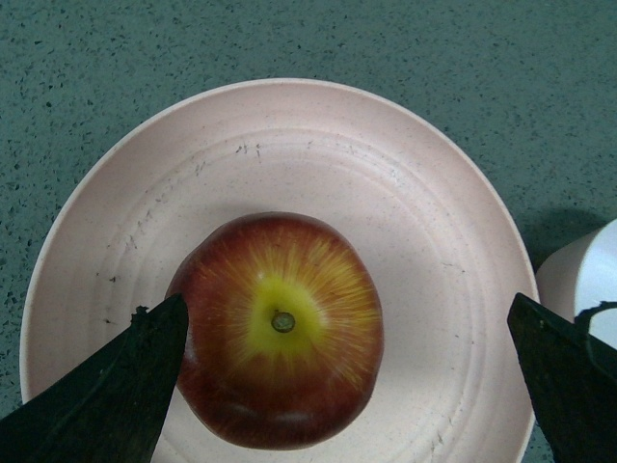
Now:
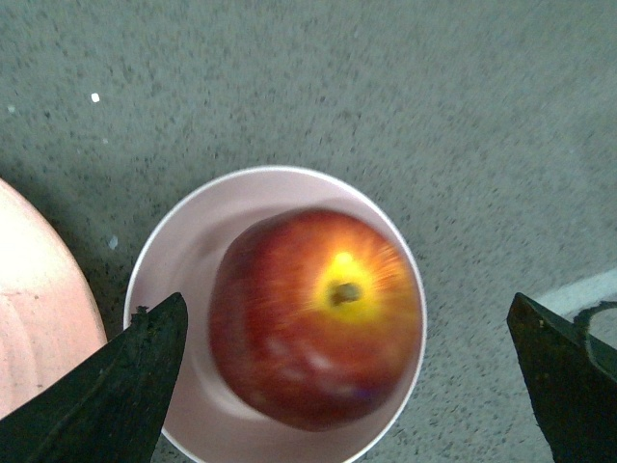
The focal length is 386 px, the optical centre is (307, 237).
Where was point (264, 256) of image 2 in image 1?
moved
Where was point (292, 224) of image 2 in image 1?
moved
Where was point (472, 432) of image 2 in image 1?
out of view
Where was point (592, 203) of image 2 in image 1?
out of view
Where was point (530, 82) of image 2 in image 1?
out of view
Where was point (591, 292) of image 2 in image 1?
out of view
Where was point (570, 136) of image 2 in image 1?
out of view
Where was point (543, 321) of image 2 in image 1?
on the gripper
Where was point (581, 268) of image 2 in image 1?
out of view
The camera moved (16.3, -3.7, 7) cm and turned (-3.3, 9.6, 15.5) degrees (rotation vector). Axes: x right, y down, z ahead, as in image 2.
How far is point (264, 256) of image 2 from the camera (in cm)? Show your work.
Same point in image 1: it moved, so can't triangulate
Estimated depth ≈ 12.3 cm
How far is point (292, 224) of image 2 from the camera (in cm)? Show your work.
Same point in image 1: it moved, so can't triangulate
Estimated depth ≈ 13.5 cm
